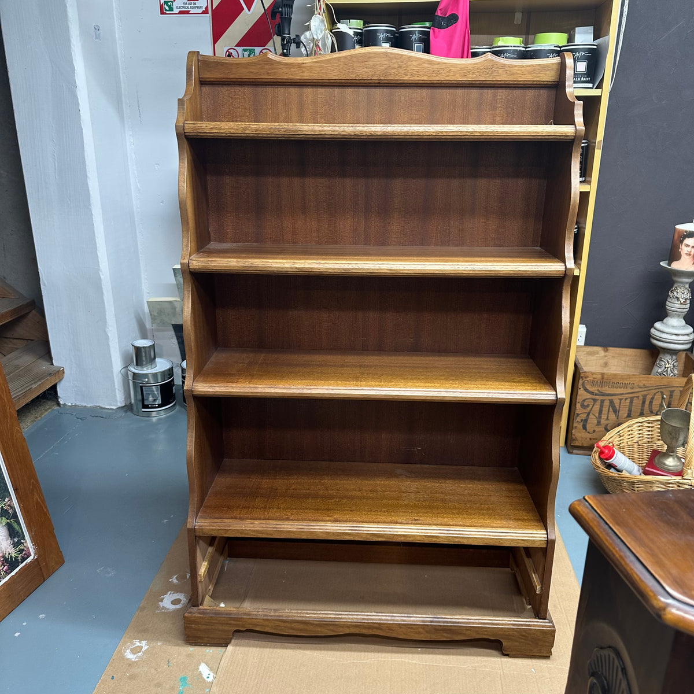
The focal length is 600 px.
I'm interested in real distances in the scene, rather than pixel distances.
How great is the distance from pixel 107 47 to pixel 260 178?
178cm

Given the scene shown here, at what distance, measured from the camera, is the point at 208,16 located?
9.67 feet

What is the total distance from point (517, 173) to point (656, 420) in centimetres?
140

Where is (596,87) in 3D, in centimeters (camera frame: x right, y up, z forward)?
(102, 106, 244)

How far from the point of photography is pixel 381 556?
2.11 m

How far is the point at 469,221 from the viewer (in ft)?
5.88

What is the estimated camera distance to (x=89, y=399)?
3.29m

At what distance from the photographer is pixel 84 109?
2.82 meters

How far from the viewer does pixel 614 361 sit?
9.93 feet

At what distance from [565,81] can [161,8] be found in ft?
7.43

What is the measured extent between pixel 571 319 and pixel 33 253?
2.97m

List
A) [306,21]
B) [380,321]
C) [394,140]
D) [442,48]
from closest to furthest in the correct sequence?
[394,140] → [380,321] → [442,48] → [306,21]

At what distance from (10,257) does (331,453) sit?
255 cm

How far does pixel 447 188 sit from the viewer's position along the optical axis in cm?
176

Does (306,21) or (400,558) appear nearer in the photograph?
(400,558)

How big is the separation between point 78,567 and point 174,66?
239 centimetres

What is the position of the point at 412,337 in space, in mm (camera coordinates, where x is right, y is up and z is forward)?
(211, 31, 1913)

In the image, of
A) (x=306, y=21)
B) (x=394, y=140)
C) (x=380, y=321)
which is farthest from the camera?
(x=306, y=21)

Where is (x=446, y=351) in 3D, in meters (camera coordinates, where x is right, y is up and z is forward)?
(0.32, -0.01, 1.92)

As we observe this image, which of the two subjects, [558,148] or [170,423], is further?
[170,423]

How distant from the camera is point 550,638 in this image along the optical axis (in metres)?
1.72

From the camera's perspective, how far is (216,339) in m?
1.92

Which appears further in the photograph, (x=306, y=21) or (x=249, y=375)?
(x=306, y=21)
